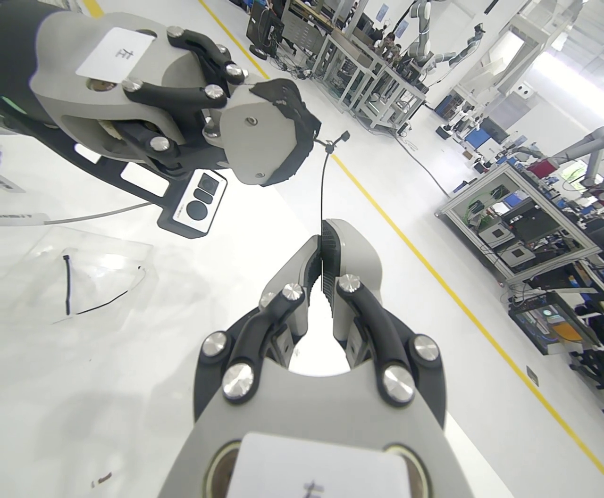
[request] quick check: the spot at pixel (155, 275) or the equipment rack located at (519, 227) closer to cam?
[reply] The spot at pixel (155, 275).
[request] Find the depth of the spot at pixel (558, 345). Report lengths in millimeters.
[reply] About 2134 mm.
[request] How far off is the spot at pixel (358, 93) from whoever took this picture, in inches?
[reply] About 133.1 in.
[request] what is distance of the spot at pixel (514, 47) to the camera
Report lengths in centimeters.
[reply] About 428.4 cm.
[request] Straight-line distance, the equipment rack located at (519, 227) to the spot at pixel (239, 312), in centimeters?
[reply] About 341.3 cm.
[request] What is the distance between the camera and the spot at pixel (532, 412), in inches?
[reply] About 62.1 in.
